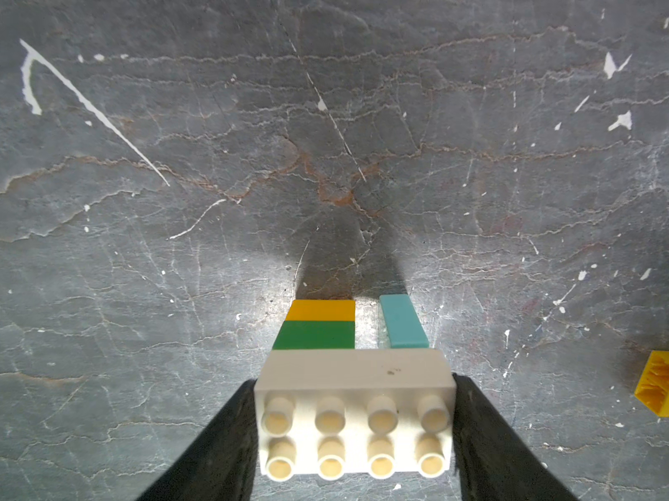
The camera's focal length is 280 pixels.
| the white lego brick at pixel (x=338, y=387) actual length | 6 cm. |
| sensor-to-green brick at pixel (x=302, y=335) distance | 11 cm. |
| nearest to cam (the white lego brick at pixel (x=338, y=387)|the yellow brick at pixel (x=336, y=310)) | The white lego brick. |
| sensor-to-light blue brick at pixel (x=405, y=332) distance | 12 cm. |
